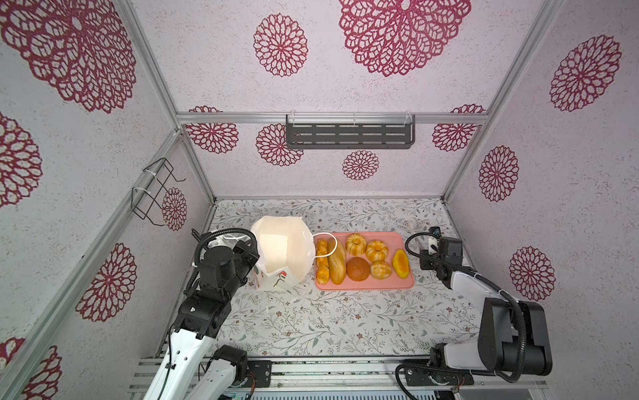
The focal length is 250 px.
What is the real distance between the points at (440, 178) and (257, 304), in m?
1.006
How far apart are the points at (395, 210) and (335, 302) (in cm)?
55.1
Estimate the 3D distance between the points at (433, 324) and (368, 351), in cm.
25.2
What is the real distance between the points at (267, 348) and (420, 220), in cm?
83.8
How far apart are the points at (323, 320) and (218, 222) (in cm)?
65.9
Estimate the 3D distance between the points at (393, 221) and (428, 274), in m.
0.284
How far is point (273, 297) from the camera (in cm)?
91.7
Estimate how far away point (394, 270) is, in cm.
96.5
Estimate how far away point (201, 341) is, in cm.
44.9
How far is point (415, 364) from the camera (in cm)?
77.1
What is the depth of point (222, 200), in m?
1.251
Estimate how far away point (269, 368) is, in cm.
76.3
